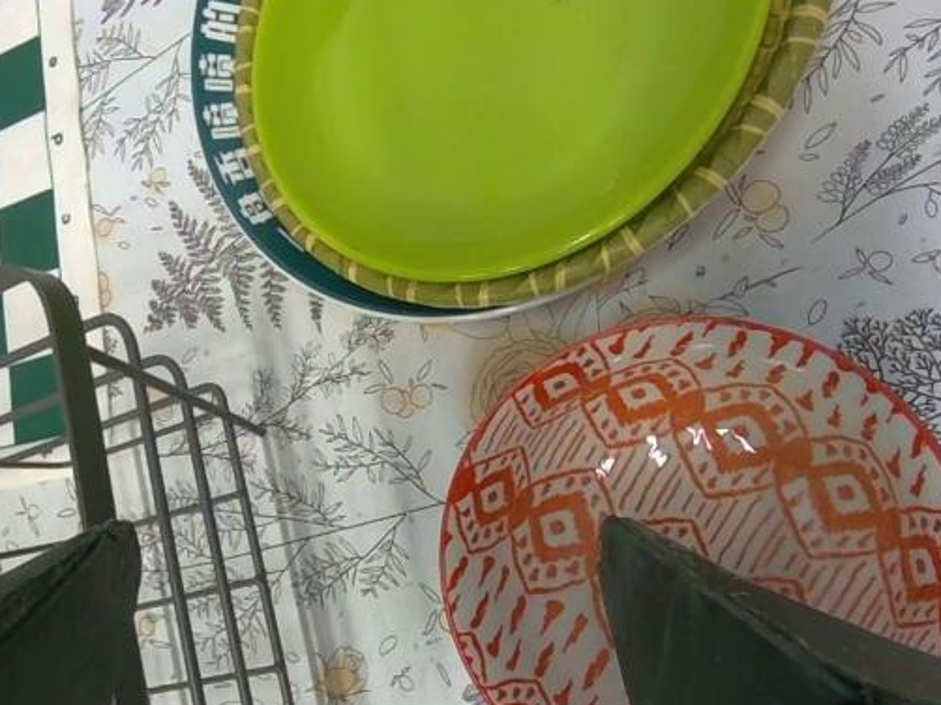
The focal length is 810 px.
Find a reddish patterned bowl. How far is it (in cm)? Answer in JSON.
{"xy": [703, 428], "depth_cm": 22.3}
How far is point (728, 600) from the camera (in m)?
0.100
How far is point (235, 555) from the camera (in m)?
0.309
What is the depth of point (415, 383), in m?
0.278
